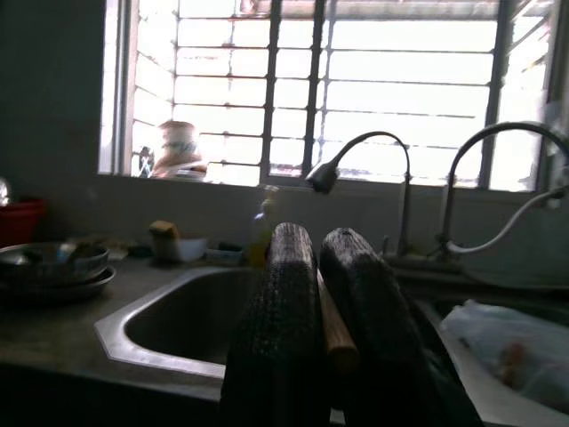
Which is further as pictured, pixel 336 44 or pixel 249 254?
pixel 336 44

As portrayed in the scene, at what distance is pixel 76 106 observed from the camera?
947 millimetres

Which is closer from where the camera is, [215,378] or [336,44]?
[215,378]

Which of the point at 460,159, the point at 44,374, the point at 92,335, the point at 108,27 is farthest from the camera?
the point at 108,27

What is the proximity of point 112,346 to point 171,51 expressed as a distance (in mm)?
971

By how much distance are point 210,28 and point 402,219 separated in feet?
2.659

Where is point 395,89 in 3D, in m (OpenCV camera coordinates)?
(0.307, -0.332, 1.001)

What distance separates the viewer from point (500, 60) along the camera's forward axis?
963 mm

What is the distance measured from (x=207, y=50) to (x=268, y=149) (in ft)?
1.239

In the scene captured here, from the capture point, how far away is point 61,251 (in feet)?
1.988

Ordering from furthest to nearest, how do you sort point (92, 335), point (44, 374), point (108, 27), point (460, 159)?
point (108, 27) → point (460, 159) → point (92, 335) → point (44, 374)

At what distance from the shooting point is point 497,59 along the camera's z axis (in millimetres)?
965

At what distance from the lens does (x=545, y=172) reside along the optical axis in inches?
32.79

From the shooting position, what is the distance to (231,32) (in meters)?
1.090

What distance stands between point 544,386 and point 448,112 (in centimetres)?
75.9

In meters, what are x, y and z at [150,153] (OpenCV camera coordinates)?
(-0.387, -0.162, 1.048)

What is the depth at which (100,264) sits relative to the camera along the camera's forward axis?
0.566m

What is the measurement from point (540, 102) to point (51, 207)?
50.57 inches

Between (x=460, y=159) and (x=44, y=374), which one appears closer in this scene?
(x=44, y=374)

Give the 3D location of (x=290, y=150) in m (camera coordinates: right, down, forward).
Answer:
(0.017, -0.165, 1.022)

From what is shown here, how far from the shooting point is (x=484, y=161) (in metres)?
0.918

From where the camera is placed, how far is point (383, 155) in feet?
3.039

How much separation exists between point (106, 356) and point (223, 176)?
2.365ft
